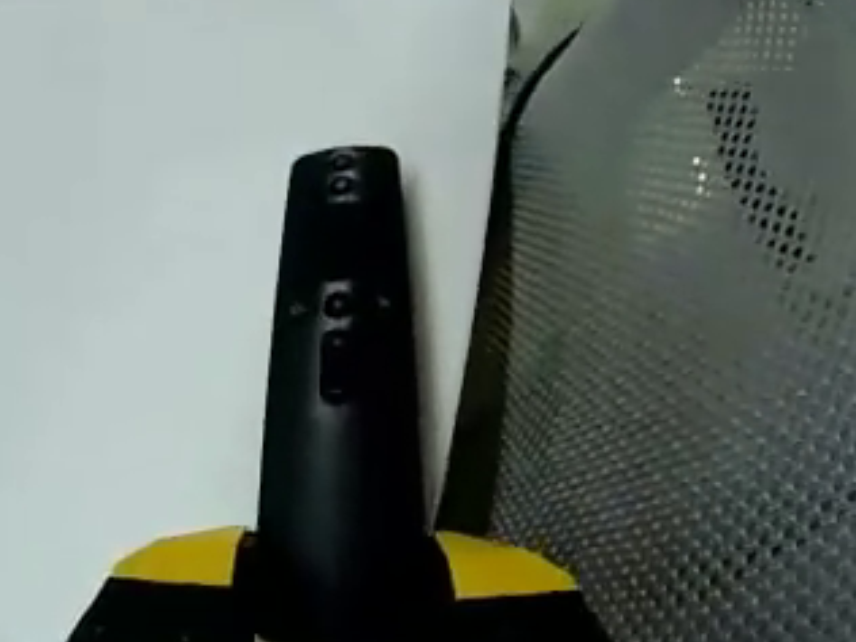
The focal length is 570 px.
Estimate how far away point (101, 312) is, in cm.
17.0
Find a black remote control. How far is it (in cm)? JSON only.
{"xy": [339, 551], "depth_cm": 10.5}
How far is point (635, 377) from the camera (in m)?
0.125
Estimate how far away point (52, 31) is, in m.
0.304
